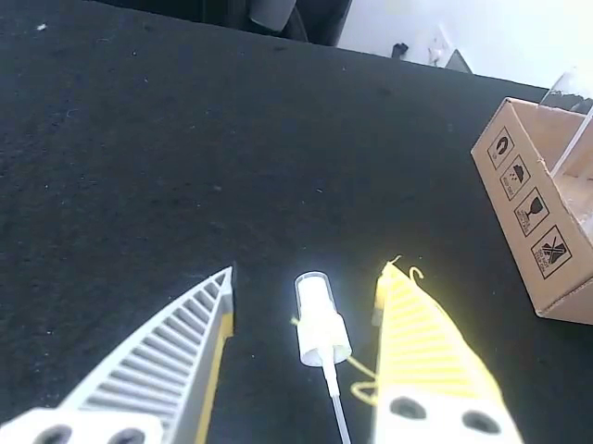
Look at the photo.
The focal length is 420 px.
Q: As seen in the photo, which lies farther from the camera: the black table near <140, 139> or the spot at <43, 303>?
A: black table near <140, 139>
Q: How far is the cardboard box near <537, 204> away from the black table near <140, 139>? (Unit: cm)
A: 26.0
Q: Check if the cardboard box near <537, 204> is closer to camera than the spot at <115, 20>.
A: yes
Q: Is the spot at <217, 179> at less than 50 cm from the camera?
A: yes
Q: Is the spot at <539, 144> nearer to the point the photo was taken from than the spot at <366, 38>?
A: yes
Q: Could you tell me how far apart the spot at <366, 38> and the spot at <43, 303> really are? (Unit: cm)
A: 179.1
